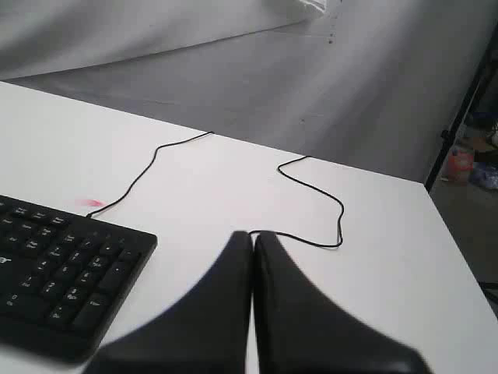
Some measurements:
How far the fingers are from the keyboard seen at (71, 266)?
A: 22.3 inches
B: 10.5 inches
B
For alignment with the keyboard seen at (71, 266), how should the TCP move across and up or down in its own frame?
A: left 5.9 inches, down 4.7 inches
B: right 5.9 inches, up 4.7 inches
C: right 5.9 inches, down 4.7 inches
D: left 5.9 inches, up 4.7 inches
A
